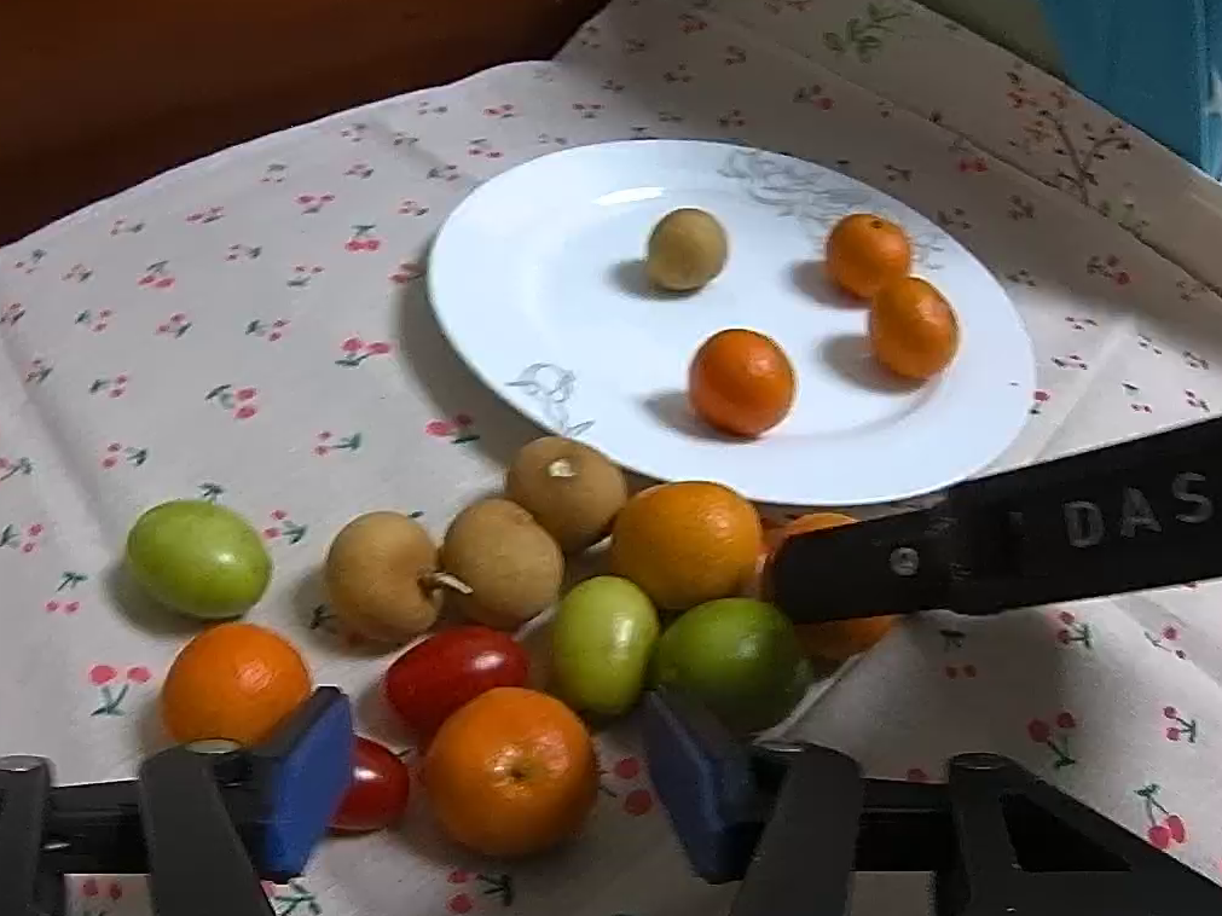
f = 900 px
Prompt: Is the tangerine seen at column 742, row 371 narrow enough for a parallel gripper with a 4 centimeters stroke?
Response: Yes

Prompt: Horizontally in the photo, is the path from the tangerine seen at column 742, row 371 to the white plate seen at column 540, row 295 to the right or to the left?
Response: Left

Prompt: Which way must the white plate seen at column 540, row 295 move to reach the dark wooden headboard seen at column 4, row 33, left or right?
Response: Left

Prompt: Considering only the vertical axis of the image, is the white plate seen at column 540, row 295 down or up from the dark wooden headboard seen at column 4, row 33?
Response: Down

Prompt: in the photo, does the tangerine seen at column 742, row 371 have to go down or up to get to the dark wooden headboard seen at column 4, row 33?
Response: Up

